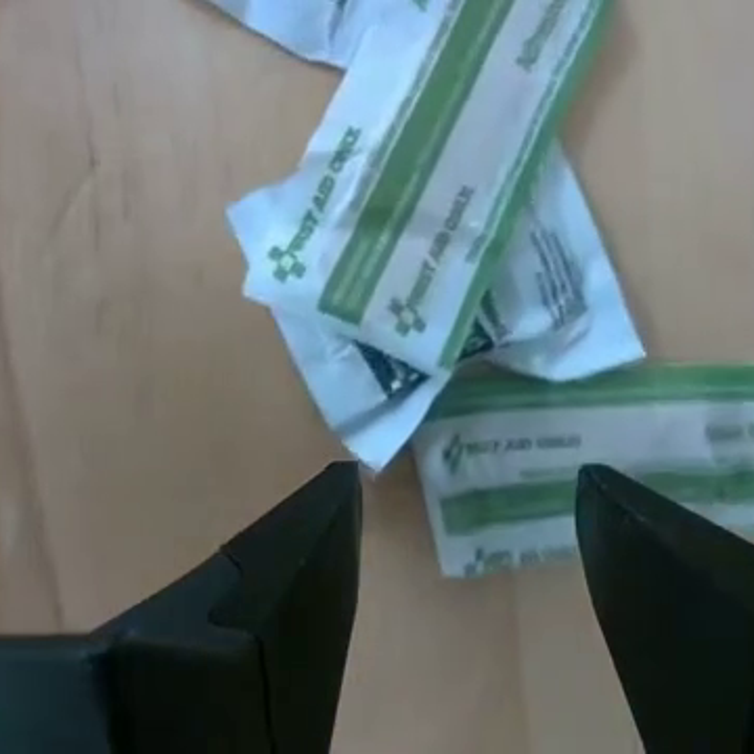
[request] Is the gripper to the right of the pale green-and-white packet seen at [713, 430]?
[reply] no
[request] Would the gripper have to move left to line up with the green-and-white strip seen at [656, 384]?
[reply] no
[request] Which vertical image direction gets the gripper out of the way of the green-and-white strip?
[reply] down
